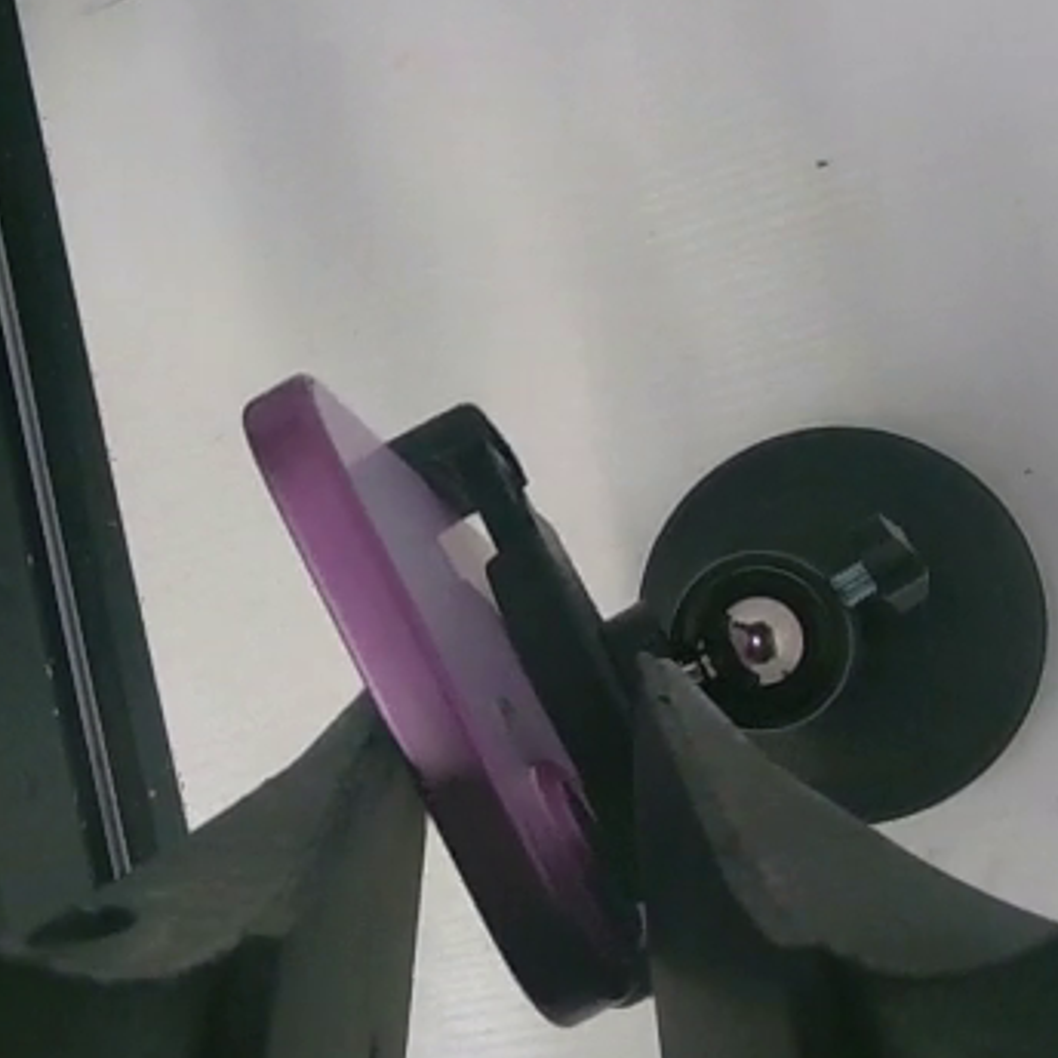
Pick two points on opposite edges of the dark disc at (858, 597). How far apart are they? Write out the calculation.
Real size ≈ 11.1 cm
Edge pixels: (741, 452), (990, 761)
Size in the image = √((990 - 741)² + (761 - 452)²) = 397 px
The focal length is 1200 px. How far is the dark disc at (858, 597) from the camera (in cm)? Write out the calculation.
Distance from the camera = focal length × real size / size in the image = 1200 × 11.1 / 397 = 33.6 cm
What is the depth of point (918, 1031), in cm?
4.5
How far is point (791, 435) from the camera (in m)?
0.348
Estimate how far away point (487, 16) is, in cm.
38.7
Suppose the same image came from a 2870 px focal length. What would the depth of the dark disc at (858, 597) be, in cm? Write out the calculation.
Distance from the camera = focal length × real size / size in the image = 2870 × 11.1 / 397 = 80.2 cm
